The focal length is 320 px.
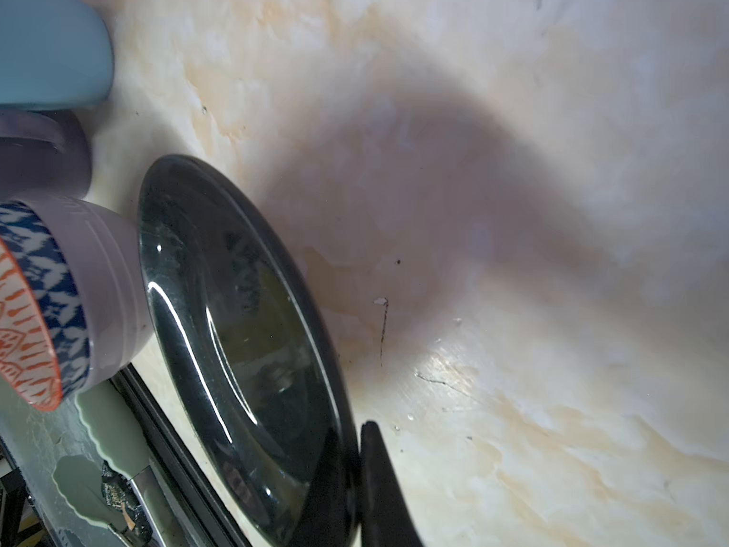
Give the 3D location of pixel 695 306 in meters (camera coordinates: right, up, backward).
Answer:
(0.106, -0.010, -0.107)

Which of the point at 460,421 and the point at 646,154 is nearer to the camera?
the point at 646,154

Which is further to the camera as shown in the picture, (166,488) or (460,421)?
(166,488)

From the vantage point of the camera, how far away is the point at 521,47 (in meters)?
0.109

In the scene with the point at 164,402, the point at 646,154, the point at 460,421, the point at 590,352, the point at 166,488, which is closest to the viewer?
the point at 646,154

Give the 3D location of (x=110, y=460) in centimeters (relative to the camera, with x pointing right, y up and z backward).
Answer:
(-21.8, -15.0, -27.3)

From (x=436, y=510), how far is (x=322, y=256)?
13.7cm

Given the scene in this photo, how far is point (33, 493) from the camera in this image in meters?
0.531

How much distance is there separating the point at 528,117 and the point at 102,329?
22.2cm

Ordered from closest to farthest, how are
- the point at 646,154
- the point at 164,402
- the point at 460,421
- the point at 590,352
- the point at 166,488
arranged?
the point at 646,154, the point at 590,352, the point at 460,421, the point at 164,402, the point at 166,488

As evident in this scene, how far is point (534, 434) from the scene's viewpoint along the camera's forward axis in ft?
0.460

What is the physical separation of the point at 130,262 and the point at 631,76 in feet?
0.789

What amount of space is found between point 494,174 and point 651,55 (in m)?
0.052

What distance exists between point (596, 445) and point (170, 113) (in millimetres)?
268

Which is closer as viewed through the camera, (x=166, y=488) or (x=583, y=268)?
(x=583, y=268)

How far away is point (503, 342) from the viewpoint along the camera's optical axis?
13.6cm

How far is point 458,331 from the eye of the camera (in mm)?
144

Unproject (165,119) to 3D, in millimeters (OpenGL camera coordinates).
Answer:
(-125, 91, -192)

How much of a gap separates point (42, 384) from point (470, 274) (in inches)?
10.11

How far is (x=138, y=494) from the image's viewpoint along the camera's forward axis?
281mm

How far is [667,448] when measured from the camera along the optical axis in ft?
0.397

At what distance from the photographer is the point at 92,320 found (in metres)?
0.164

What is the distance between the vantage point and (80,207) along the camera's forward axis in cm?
17.6
